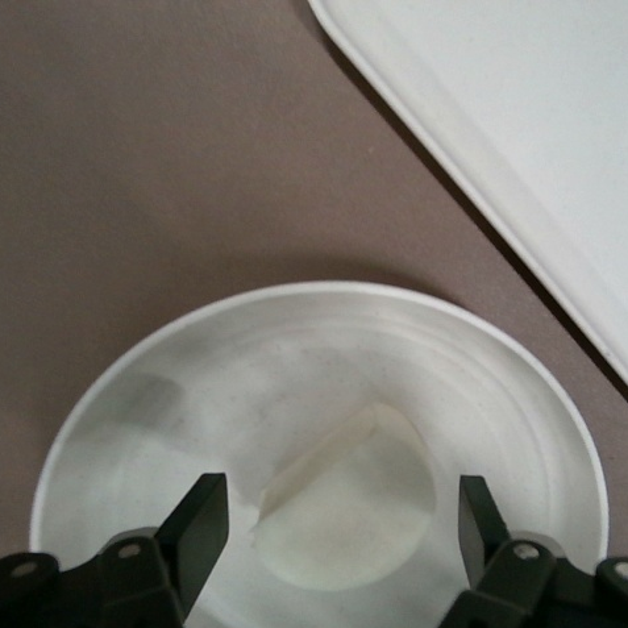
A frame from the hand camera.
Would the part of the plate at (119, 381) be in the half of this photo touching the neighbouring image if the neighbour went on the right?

no

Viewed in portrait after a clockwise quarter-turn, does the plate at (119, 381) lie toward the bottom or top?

top

